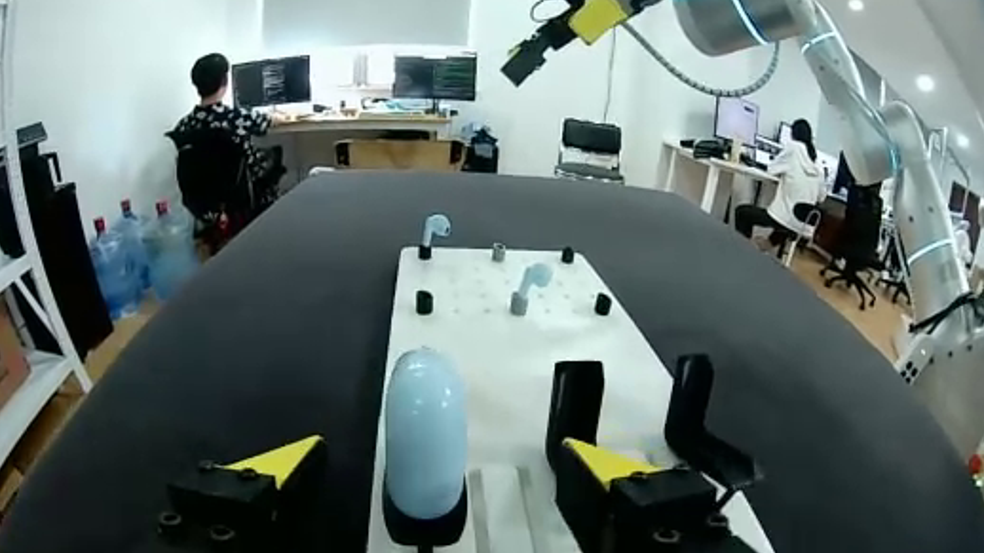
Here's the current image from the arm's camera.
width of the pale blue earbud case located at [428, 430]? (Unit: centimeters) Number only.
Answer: 2.2
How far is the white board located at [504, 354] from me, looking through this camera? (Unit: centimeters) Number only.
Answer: 21.6
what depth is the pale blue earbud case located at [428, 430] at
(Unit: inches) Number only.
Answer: 4.1
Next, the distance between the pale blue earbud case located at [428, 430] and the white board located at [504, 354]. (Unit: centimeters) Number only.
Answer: 11.8
